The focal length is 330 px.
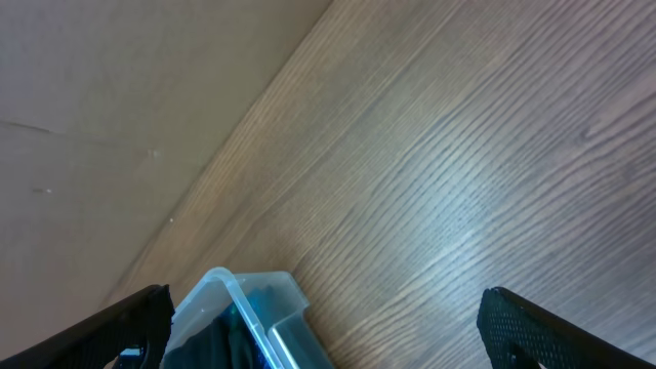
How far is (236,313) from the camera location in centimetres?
41.1

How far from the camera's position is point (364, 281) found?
444 mm

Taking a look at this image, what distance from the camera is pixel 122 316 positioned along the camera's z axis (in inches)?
2.91

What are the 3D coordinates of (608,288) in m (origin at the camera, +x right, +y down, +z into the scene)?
(0.277, 0.103, 0.322)

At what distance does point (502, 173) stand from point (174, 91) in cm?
44.5

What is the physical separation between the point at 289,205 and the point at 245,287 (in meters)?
0.15

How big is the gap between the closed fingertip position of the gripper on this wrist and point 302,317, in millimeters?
411

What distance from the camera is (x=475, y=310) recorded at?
377 millimetres

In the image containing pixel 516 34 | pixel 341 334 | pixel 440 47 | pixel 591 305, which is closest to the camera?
pixel 591 305

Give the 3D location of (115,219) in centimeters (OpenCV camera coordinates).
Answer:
(-36.9, 6.4, 58.0)

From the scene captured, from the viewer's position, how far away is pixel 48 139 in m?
0.42

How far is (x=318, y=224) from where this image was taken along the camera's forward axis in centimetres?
48.7

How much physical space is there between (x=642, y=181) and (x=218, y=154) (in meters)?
0.57

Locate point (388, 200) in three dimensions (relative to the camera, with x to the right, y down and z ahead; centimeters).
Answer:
(8.4, 2.3, 43.8)

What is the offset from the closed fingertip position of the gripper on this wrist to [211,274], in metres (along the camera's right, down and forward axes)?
(-0.134, 0.073, 0.299)

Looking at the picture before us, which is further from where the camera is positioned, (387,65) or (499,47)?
(387,65)

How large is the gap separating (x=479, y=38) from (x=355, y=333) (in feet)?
1.33

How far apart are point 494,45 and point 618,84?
5.06 inches

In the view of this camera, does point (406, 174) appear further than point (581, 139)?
Yes

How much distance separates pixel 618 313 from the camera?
31.7 cm

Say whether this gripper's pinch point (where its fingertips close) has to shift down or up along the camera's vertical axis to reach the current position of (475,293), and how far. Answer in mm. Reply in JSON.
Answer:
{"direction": "down", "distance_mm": 92}

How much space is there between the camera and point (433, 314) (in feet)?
1.31

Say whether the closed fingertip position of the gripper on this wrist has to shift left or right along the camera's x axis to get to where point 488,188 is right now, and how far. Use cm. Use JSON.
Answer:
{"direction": "right", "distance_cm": 18.8}

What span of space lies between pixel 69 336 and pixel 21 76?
43.0cm

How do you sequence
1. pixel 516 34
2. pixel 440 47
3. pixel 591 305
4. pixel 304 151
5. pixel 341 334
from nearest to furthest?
1. pixel 591 305
2. pixel 516 34
3. pixel 440 47
4. pixel 341 334
5. pixel 304 151

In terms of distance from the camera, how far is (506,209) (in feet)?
1.21
